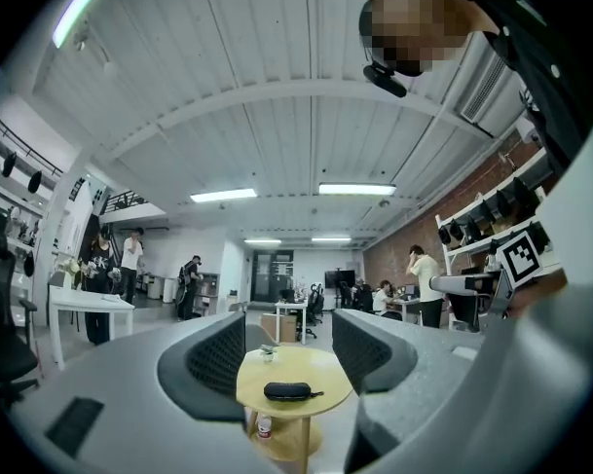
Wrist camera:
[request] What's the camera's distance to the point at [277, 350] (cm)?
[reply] 85.8
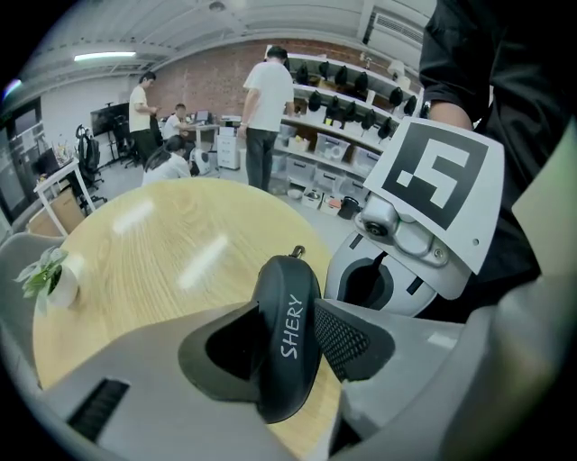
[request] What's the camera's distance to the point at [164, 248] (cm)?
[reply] 17.6
